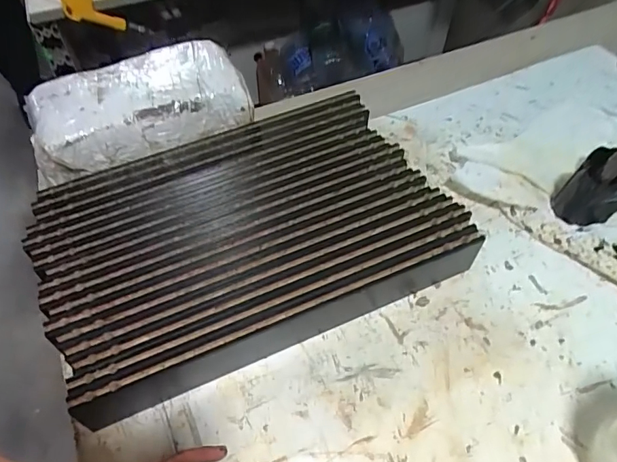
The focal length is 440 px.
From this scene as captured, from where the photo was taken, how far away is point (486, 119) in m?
0.62

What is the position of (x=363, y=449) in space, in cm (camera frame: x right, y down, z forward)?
(4.4, 18.0, 34.8)

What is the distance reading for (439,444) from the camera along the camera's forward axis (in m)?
0.35

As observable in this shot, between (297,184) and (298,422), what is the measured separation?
0.789 feet

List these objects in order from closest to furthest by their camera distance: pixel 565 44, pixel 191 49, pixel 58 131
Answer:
pixel 58 131
pixel 191 49
pixel 565 44

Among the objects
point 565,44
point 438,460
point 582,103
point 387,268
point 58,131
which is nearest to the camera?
point 438,460

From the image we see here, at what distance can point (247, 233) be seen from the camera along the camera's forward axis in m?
0.44

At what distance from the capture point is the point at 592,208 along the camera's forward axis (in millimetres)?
486

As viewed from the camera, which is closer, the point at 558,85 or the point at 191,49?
the point at 191,49

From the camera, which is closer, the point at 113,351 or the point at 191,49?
the point at 113,351

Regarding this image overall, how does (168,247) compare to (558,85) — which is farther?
(558,85)

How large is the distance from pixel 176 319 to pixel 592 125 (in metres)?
0.56

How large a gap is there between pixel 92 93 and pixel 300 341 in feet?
1.19

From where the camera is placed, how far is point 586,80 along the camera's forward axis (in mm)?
670

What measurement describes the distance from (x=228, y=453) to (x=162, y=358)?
0.316ft

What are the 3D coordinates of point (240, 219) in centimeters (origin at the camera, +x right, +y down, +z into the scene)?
(-7.1, -1.0, 45.1)

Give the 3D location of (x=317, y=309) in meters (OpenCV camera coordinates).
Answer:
(0.007, 0.069, 0.380)

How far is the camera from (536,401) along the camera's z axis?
380mm

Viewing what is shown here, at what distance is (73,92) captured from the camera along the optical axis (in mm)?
513

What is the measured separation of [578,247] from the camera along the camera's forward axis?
47.7 cm

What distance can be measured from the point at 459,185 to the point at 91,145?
421 millimetres

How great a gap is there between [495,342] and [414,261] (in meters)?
0.11

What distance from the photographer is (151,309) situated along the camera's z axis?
376mm
